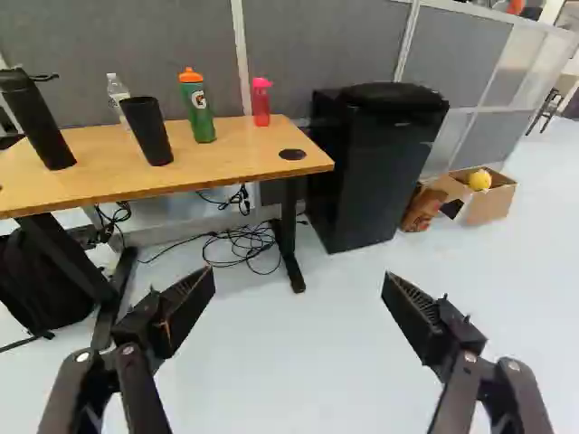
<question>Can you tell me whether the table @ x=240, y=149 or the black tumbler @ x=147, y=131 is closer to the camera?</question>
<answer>The black tumbler, I think.</answer>
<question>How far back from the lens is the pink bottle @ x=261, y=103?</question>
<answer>0.897 metres from the camera.</answer>
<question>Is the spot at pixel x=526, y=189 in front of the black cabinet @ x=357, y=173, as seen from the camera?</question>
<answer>no</answer>
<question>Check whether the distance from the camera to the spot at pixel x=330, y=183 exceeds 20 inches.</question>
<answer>yes</answer>
